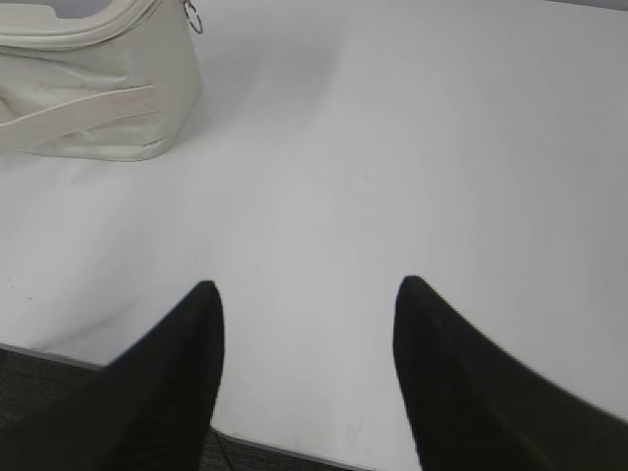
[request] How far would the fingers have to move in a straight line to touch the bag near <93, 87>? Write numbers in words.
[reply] Thirty-two centimetres
